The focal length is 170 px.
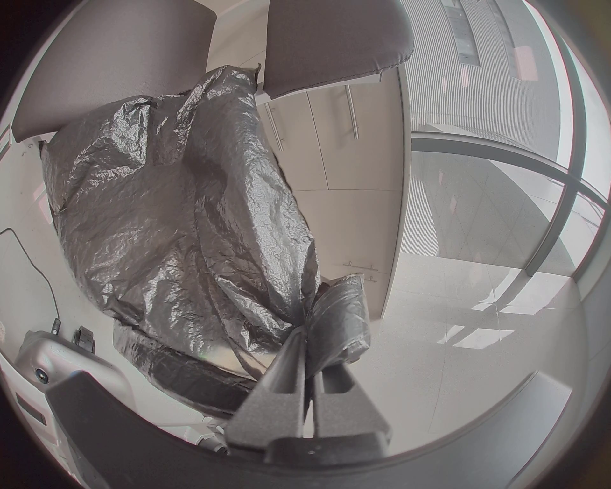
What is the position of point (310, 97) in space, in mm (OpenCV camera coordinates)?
(11, -371, 328)

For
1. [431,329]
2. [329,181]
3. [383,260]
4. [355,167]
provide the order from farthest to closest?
[431,329] > [383,260] > [329,181] > [355,167]

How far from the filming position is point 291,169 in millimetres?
512

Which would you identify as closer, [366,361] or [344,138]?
[344,138]

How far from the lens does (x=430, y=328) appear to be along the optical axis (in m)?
0.742

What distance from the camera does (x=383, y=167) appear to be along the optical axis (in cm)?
37.9

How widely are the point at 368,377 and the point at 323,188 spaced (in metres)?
0.920

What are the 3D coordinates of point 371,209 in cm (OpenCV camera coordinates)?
(20.5, -10.8, 48.4)

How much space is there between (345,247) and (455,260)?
1.054 meters

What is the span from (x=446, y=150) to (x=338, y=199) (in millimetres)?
598

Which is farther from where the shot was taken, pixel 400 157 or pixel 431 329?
pixel 431 329

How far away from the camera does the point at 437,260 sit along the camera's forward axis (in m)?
1.046

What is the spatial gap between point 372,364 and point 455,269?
0.891 meters

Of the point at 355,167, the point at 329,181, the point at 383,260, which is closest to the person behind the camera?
the point at 355,167

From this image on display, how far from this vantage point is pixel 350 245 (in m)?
0.634

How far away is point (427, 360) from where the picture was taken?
24.84 inches

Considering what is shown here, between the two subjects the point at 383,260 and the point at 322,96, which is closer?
the point at 322,96

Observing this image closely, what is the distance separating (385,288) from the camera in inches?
27.75

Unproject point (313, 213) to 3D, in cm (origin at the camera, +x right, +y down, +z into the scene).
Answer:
(2.8, -11.4, 60.5)

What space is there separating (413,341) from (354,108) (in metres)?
1.069

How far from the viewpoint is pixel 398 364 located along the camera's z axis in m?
0.677

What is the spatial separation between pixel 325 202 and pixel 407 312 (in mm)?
843

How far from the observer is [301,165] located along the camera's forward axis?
0.486 metres
